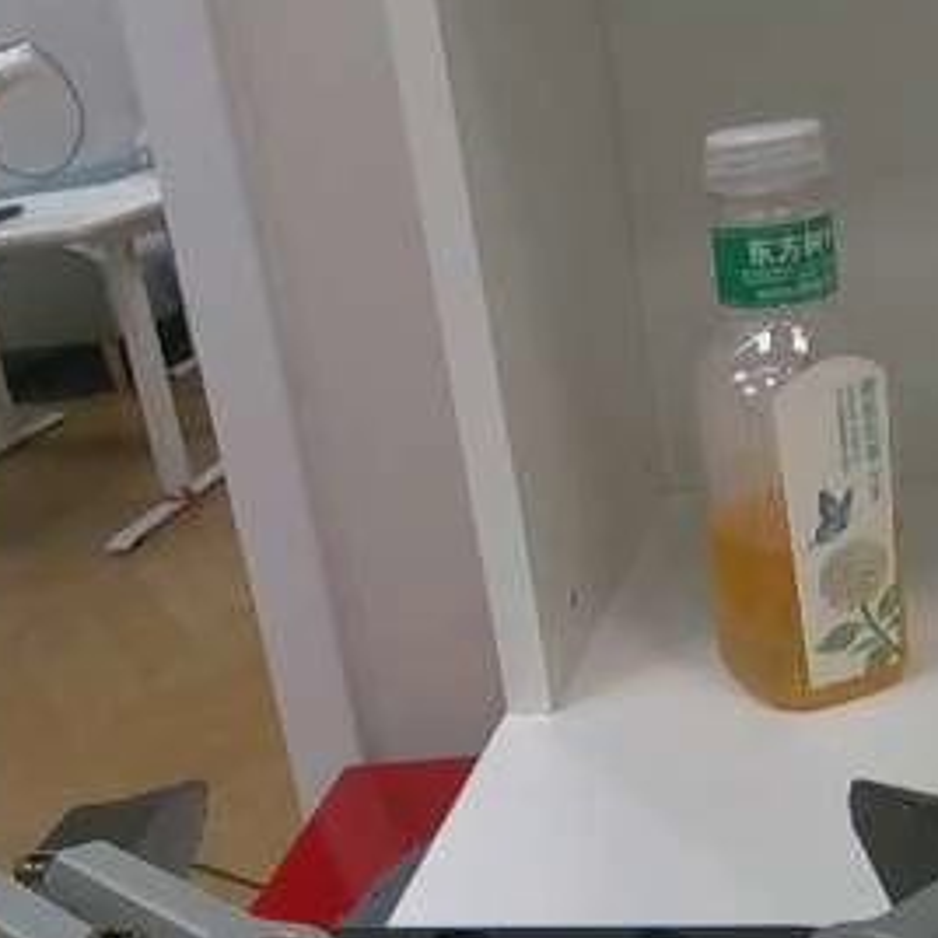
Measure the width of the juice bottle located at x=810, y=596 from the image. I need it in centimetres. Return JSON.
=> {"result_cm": 6.3}
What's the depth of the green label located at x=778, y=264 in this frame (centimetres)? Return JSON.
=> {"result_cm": 45.7}
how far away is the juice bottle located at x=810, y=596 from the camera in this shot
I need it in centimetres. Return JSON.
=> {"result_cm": 47.8}
